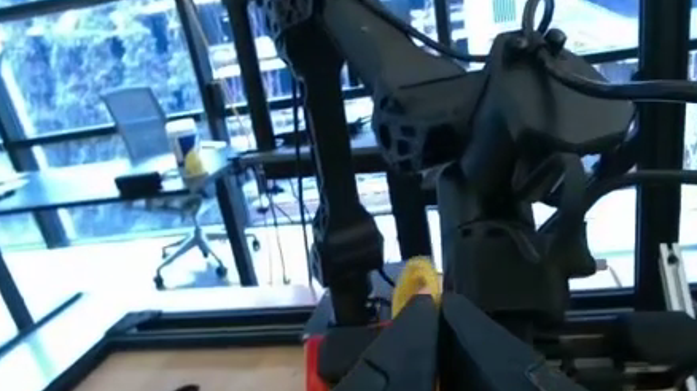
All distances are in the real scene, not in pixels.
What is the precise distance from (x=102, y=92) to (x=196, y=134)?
1.294 meters

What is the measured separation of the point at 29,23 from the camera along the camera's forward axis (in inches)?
132.07

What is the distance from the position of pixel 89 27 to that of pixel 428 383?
3771mm

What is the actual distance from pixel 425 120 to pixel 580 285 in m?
0.461

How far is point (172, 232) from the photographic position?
3539 mm

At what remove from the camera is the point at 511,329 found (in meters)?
0.249

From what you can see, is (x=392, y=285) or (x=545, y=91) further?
(x=392, y=285)

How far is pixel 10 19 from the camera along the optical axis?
336.7 centimetres

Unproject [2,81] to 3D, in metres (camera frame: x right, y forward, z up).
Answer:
(-2.210, 3.492, 0.723)

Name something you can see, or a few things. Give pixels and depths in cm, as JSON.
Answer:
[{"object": "office chair", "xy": [144, 120], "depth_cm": 310.2}]

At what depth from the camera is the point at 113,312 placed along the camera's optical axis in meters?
2.803

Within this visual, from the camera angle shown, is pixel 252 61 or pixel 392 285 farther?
pixel 252 61

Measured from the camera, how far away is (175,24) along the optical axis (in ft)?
10.723

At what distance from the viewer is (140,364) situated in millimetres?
706

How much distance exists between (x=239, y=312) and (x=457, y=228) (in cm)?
55.1

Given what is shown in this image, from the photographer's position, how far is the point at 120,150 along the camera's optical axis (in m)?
3.503

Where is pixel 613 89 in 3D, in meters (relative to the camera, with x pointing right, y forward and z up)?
(0.124, 0.235, 0.050)

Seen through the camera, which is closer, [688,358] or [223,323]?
[688,358]
